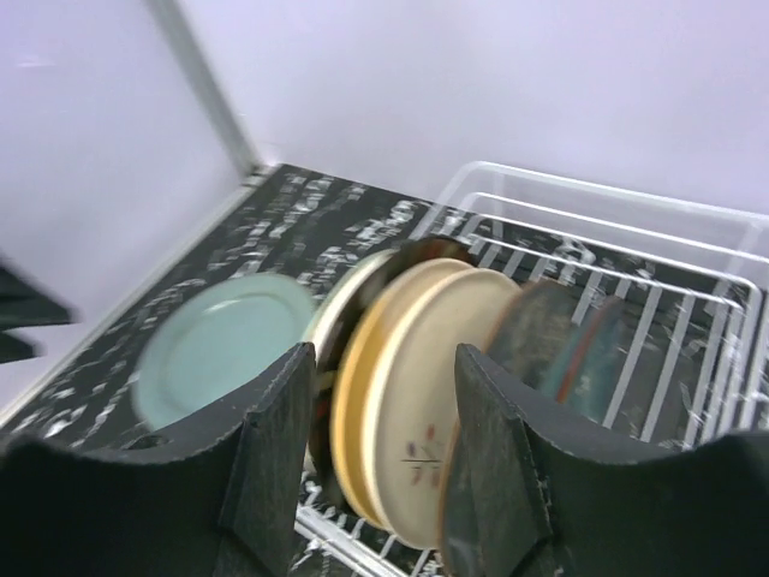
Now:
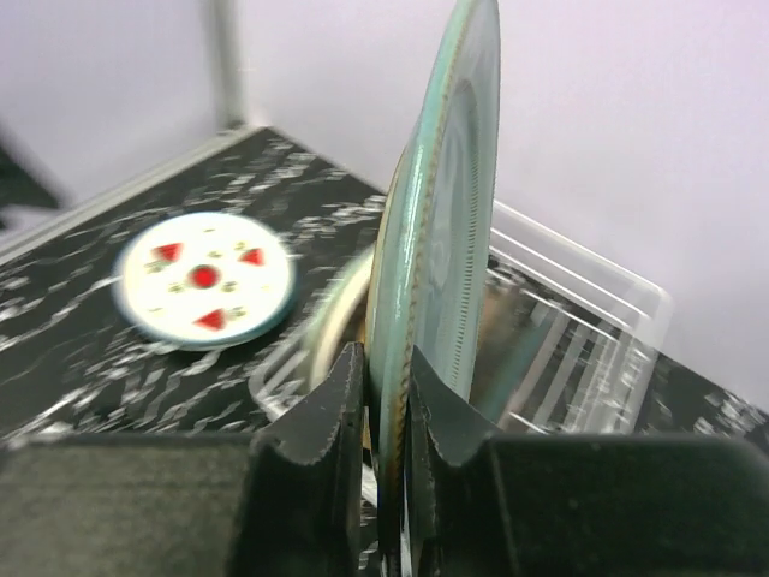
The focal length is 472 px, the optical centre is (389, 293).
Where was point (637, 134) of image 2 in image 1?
[687, 21]
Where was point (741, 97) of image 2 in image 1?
out of view
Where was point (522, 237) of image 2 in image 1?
[577, 204]
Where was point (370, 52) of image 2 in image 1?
[338, 49]
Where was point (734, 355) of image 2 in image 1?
out of view
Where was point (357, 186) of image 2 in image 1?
[382, 197]
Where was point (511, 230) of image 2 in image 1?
[561, 199]
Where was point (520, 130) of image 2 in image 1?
[529, 75]
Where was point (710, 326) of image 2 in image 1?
out of view
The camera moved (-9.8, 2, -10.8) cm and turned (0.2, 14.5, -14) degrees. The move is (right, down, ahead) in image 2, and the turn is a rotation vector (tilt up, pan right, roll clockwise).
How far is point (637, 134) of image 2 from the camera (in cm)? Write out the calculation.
In image 1: (687, 21)
Lens distortion: small
With the camera's turn undone = (687, 21) rotated by (-0.2, -14.5, 14) degrees = (588, 114)
Disparity in x = 588 − 637 = -49 px
Pixels from centre = 588 − 389 = 199 px
Depth = (focal length × move right − pixels from centre × move ahead) ÷ disparity = (472 × (-9.8) − 199 × (-10.8)) ÷ (-49) = (-4625.6 − (-2149.2)) ÷ (-49) = -2476.4 ÷ (-49) = 50.5 cm
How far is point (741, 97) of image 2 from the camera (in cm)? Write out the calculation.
In image 1: out of view, so can't triangulate
Estimated depth ≈ 43.7 cm
